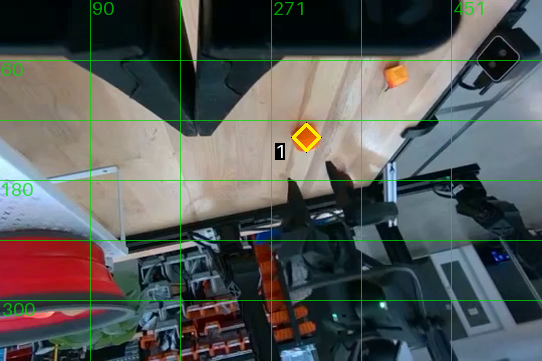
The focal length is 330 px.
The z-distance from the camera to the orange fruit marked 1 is 48.6 cm.
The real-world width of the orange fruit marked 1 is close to 4.0 cm.
